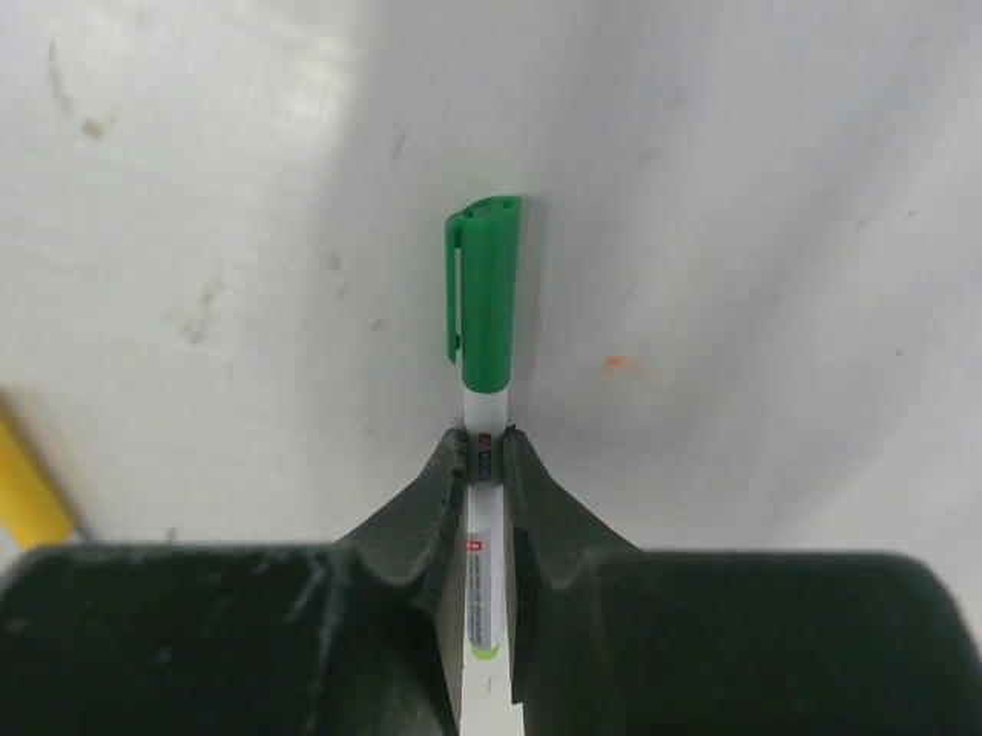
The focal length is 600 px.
the dark green cap tip-to-tip length (centimeters): 4.1
true width of the dark green cap (centimeters): 1.4
range to the dark green cap (centimeters): 11.5
